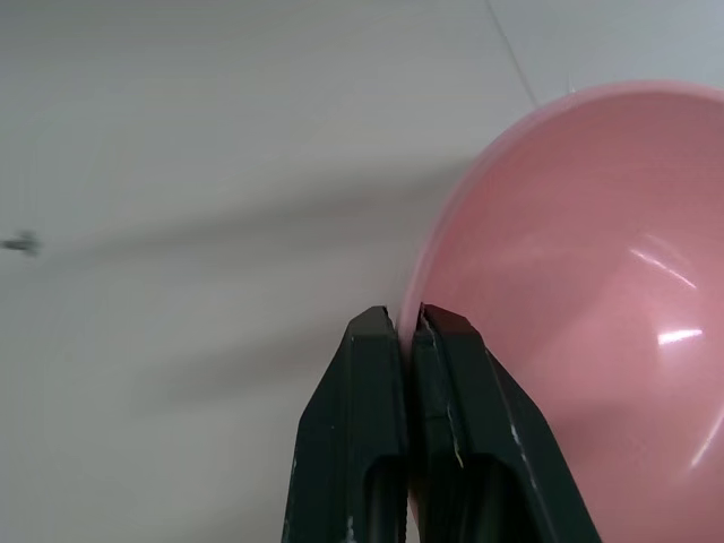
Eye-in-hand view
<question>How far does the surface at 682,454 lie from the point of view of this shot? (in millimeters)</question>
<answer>135 millimeters.</answer>
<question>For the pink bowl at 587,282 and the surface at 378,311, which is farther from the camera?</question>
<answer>The pink bowl at 587,282.</answer>
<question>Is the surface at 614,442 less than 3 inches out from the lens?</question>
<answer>No.</answer>
